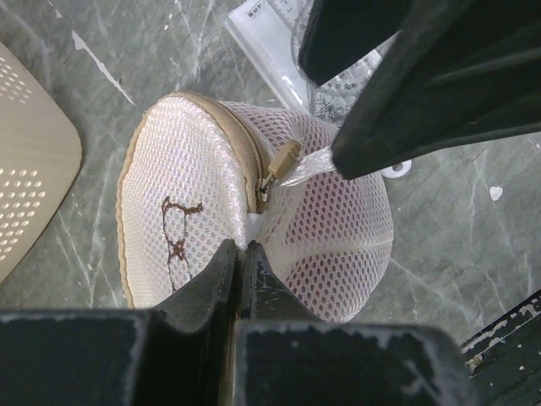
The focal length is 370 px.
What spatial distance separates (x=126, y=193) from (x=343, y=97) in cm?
18.0

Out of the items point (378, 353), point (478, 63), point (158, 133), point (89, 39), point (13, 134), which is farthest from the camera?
point (89, 39)

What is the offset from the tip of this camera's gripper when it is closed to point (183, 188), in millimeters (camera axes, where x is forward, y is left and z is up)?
(26, 32, 26)

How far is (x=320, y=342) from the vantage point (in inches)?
1.28

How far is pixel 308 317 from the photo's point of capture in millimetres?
75

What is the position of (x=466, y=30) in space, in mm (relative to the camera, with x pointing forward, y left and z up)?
(75, -40, 35)

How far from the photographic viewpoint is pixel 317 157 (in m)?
0.14

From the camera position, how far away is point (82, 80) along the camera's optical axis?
0.34 meters

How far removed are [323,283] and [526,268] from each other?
17.7cm

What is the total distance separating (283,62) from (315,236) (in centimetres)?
17.4

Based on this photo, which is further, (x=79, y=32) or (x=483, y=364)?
(x=79, y=32)

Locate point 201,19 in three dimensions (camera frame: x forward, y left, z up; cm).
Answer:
(31.8, 6.1, 16.1)

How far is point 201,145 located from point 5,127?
0.600 feet

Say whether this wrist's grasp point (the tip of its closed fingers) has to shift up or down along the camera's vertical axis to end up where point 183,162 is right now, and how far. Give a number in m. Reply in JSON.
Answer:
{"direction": "up", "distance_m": 0.038}

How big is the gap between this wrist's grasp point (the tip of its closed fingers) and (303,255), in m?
0.04

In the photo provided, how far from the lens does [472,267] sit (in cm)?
27.6

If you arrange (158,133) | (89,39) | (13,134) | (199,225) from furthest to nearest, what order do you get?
(89,39)
(13,134)
(158,133)
(199,225)

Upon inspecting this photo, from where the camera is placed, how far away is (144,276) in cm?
20.2

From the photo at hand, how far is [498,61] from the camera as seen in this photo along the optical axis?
3.15 inches

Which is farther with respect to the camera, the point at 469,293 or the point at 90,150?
the point at 90,150

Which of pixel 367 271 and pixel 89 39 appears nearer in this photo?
pixel 367 271

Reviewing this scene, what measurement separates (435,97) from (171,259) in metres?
0.14

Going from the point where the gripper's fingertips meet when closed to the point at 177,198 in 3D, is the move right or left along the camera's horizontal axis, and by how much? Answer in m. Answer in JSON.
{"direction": "left", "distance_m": 0.036}

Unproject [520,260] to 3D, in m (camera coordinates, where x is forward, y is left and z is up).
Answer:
(0.270, -0.183, -0.043)

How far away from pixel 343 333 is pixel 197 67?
0.32 metres

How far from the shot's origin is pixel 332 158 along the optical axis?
10.6 centimetres

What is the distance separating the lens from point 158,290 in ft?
0.63
